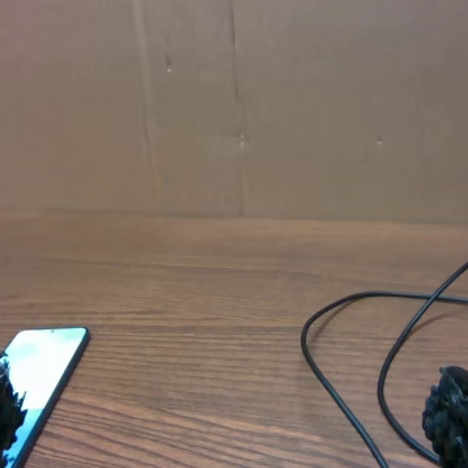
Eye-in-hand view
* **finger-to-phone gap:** 353 mm
